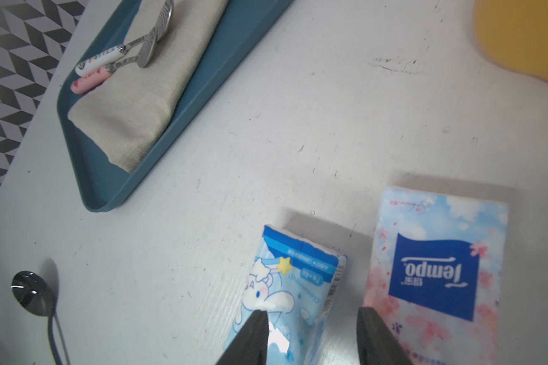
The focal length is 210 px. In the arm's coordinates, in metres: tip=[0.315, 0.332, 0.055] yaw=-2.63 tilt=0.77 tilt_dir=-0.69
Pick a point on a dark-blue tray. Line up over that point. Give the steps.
Dark-blue tray: at (209, 63)
Where the gripper would land: (311, 307)
Error right in the image ~ -0.109 m
Error up in the image ~ 0.196 m
Image right, in the arm's axes = (cos(yaw), sin(yaw)) = (cos(-2.63), sin(-2.63)) = (-0.872, -0.490)
Image up, in the arm's axes = (-sin(yaw), cos(yaw)) = (0.490, -0.872)
Move = error right * image right + error up * image up = -0.109 * (-0.872, -0.490) + 0.196 * (0.490, -0.872) = (0.191, -0.118) m
Goal = tip + move = (0.315, 0.332) + (0.191, -0.118) = (0.506, 0.214) m
Distance to move = sqrt(0.191**2 + (-0.118)**2) = 0.225 m
Already lined up (within 0.02 m)? 0.225 >= 0.02, so no
